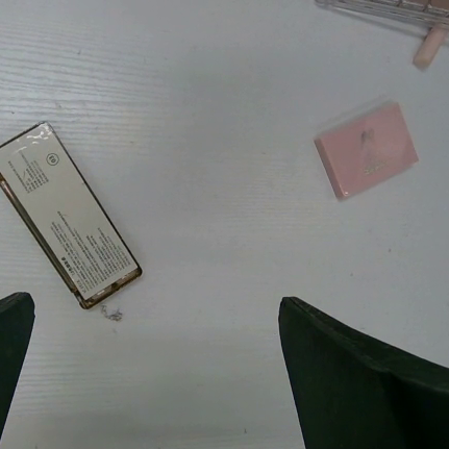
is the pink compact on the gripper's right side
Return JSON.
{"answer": true}
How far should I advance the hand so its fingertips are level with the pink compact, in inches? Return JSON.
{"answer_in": 7.4}
